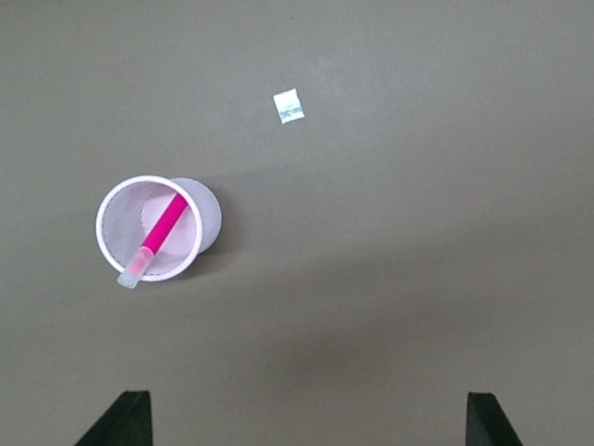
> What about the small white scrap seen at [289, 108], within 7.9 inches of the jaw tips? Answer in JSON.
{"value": false}
